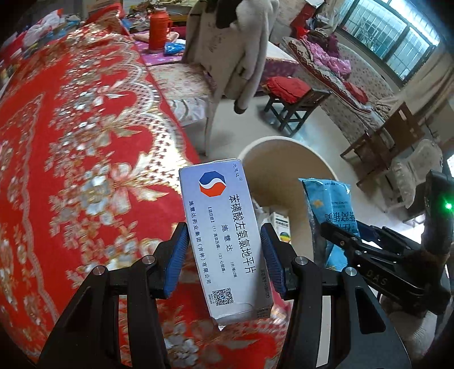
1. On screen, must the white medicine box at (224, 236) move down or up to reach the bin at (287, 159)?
up
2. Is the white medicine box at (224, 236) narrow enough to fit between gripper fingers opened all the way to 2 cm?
nope
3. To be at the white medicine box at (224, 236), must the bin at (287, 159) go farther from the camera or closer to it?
closer
